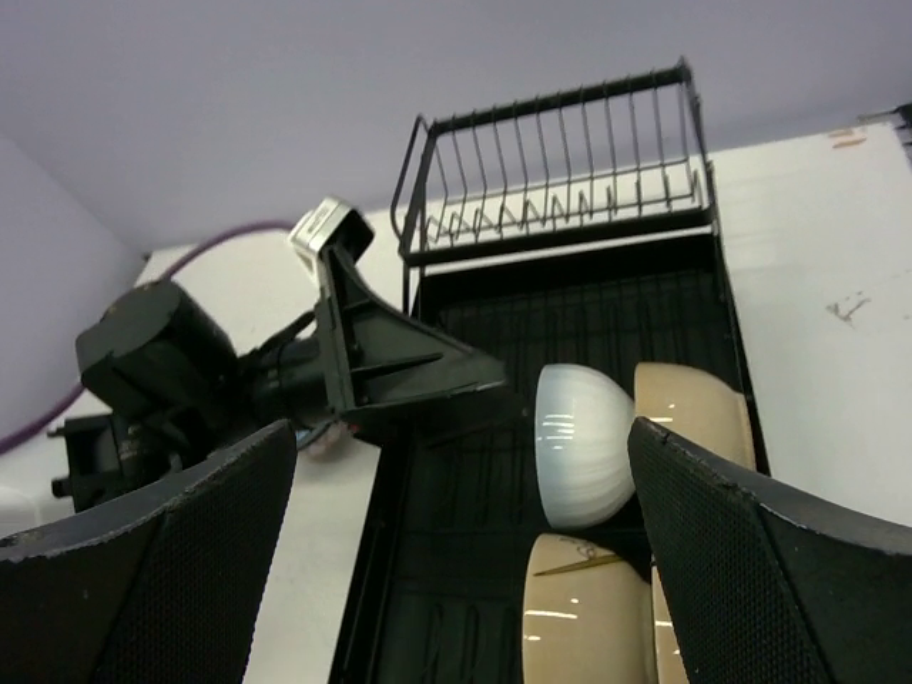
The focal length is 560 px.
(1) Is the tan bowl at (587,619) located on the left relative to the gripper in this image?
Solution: no
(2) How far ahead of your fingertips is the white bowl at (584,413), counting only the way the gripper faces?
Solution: approx. 11.3 cm
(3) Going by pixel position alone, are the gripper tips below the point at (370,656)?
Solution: no
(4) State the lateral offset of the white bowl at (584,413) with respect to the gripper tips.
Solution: 7.5 cm right
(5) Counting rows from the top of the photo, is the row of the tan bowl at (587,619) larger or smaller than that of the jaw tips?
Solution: larger
